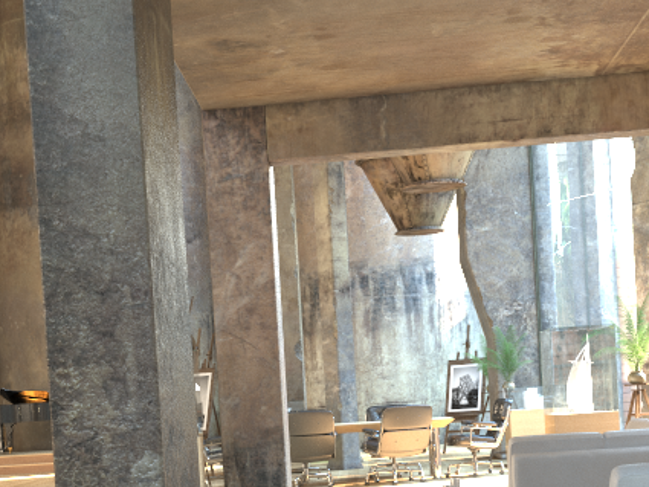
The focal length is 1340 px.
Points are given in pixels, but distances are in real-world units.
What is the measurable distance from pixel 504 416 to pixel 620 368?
527 inches

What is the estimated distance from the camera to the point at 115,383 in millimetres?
5286

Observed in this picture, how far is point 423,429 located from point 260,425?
2.82 metres

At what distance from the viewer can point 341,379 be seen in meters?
18.9

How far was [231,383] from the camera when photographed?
1295 cm

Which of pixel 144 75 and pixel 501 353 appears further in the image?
pixel 501 353

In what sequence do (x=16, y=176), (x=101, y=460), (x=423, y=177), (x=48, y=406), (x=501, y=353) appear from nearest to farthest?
(x=101, y=460) < (x=423, y=177) < (x=501, y=353) < (x=48, y=406) < (x=16, y=176)

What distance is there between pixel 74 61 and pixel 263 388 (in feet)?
25.6

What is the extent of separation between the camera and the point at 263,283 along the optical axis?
42.8ft

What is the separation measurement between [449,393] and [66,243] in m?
17.4

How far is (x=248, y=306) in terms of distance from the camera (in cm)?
1303

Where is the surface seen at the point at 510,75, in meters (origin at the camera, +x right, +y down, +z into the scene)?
(1.68, -1.49, 12.85)

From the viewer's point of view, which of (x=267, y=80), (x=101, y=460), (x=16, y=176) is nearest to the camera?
(x=101, y=460)

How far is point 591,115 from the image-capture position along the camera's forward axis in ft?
43.0

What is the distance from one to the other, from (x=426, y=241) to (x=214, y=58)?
15.7 meters

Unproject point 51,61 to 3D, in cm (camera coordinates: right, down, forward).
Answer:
(-109, -71, 544)

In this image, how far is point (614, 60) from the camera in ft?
41.3

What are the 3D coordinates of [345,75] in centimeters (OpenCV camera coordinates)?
(17, -146, 1233)

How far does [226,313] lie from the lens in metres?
13.0

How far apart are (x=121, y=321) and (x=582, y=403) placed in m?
25.9

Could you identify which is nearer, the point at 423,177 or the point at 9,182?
the point at 423,177

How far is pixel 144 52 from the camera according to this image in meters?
5.62

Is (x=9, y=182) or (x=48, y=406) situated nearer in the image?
(x=48, y=406)
